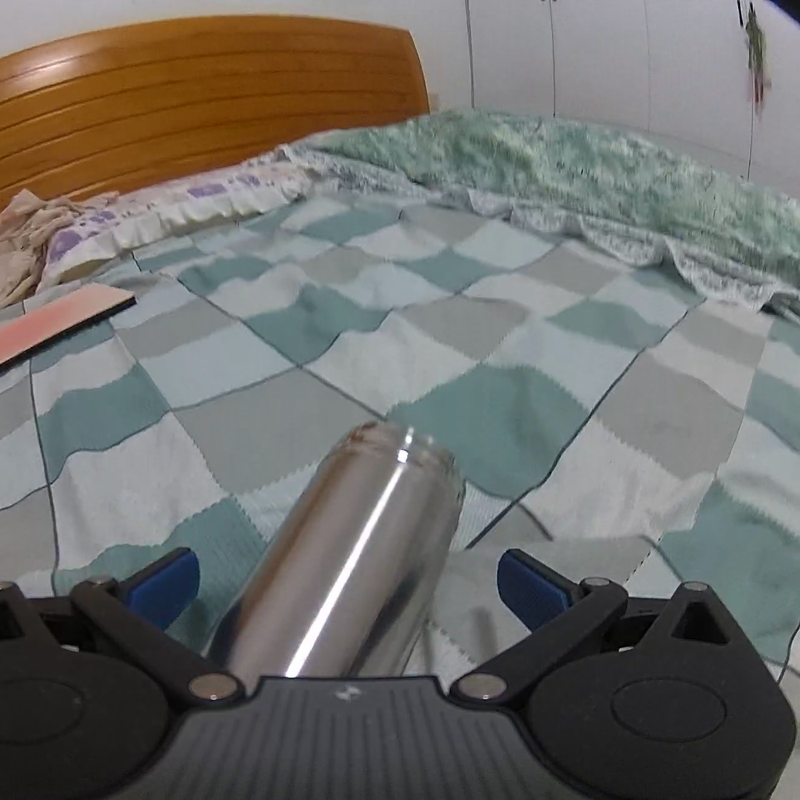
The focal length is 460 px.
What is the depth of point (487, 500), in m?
0.219
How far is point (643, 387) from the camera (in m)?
0.282
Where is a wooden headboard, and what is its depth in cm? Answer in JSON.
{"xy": [131, 106], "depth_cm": 85.5}
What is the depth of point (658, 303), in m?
0.411
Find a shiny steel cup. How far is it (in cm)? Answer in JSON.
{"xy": [336, 598], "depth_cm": 13.2}
